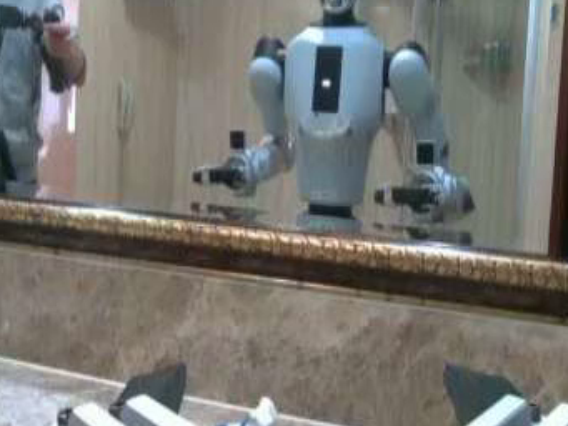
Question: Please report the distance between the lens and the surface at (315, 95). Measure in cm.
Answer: 149.1 cm

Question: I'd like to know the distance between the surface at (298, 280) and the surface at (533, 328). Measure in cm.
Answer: 27.2 cm

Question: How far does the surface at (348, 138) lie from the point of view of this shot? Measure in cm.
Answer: 150.3 cm

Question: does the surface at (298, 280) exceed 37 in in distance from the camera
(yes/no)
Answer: No

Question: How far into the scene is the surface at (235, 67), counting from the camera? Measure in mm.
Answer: 3227 mm

